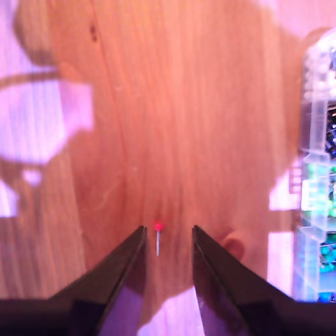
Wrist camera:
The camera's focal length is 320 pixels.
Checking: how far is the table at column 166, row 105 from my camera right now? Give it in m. approximately 0.13 meters
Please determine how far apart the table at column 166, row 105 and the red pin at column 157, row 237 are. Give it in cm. approximately 6 centimeters
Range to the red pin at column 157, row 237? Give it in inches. approximately 5 inches
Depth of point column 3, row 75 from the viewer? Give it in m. approximately 0.13 meters
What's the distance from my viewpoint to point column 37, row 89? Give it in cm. approximately 13 centimeters
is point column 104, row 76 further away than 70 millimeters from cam yes
